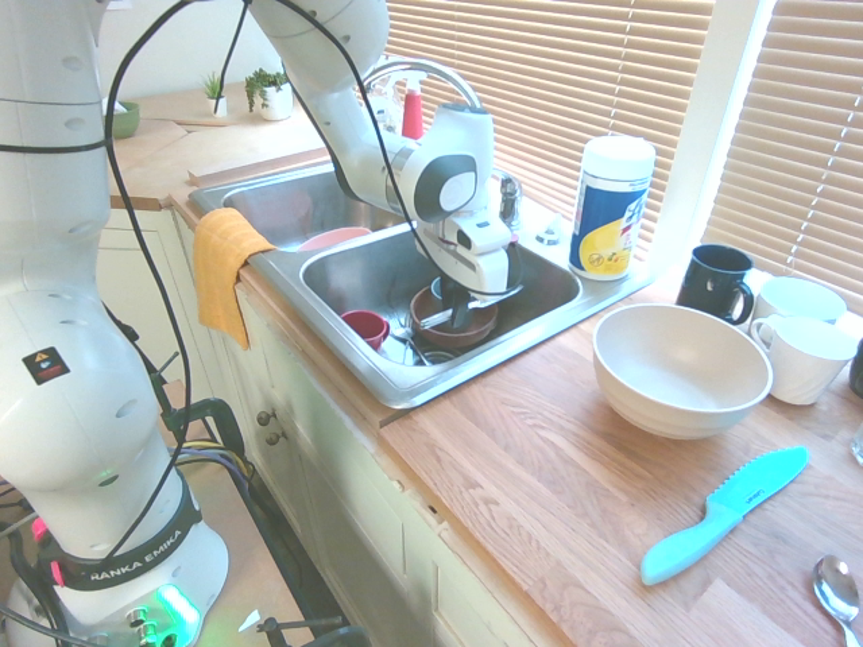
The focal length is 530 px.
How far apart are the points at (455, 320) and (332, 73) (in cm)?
47.8
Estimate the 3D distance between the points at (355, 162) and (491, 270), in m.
0.231
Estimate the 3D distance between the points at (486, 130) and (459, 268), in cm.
20.4
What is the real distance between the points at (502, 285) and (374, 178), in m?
0.235
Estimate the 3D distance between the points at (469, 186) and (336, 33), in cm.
27.2
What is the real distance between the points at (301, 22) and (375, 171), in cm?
23.7
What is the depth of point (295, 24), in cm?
42.9
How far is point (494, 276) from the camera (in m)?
0.741
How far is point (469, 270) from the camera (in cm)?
76.5
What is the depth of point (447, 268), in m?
0.821
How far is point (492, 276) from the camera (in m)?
0.740
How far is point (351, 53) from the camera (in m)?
0.454
